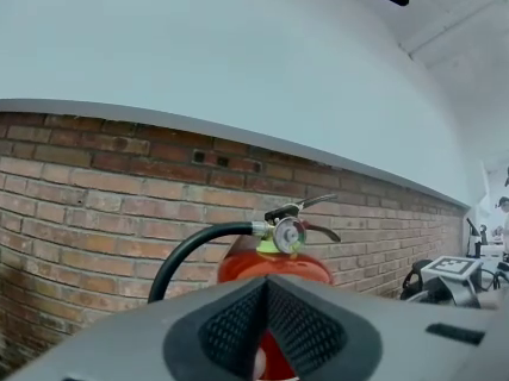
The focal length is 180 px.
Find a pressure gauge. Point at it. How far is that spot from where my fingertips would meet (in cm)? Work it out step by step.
Where the fingertips would meet: pixel (277, 269), depth ≈ 11.0 cm
Pressure gauge: pixel (287, 233), depth ≈ 17.9 cm
Forward = object depth - fingertip depth = 17.9 - 11.0 = 6.9 cm
Right of the fingertips ≈ 1.5 cm
Down from the fingertips ≈ -0.6 cm
Straight-line distance = sqrt(forward^2 + right^2 + down^2) = sqrt(6.9^2 + 1.5^2 + (-0.6)^2) = 7.1 cm
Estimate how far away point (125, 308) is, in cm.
38.5
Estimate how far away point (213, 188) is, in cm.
55.0
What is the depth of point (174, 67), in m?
0.396
